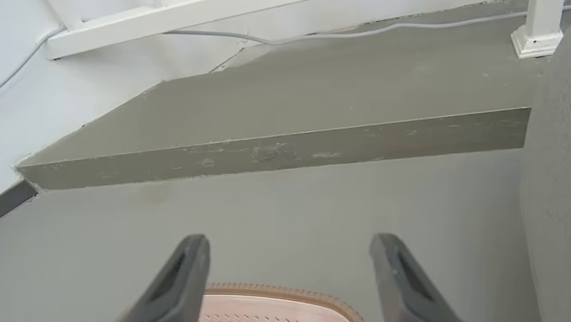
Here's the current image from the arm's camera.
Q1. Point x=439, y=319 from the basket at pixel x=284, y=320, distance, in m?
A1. 0.363 metres

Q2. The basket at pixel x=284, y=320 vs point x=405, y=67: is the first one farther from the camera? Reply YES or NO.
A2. NO

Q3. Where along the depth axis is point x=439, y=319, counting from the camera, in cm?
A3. 7.7 centimetres

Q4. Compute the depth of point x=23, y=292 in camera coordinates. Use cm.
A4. 69.5 centimetres

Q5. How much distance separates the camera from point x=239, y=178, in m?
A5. 0.748 metres

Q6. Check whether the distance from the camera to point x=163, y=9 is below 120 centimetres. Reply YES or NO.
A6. YES

